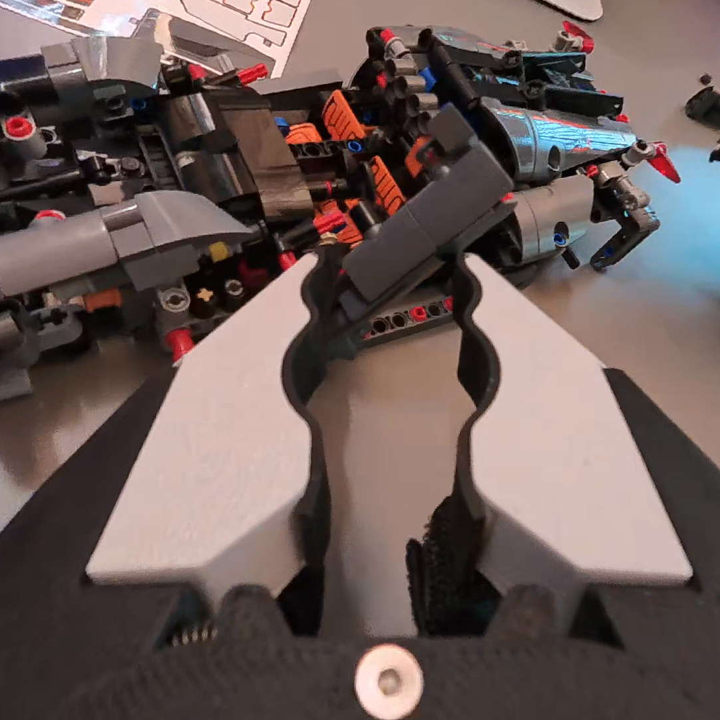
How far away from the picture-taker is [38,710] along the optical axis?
56mm

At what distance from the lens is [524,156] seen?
17.0cm

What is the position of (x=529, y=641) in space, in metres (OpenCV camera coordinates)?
(0.018, 0.028, 0.057)

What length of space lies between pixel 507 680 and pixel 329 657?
0.017 metres

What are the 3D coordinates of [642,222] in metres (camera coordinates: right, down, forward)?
(0.123, -0.061, 0.218)

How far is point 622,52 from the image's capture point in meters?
0.366

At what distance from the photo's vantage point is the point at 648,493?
7.1 cm

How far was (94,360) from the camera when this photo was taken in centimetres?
15.8

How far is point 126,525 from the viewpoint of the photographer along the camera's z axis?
0.071 meters

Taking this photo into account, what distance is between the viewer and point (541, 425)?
0.081 metres

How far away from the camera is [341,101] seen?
189 mm

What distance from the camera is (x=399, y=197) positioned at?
0.167 metres

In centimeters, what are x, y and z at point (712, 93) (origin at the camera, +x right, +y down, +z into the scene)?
(24.3, -18.4, 33.6)
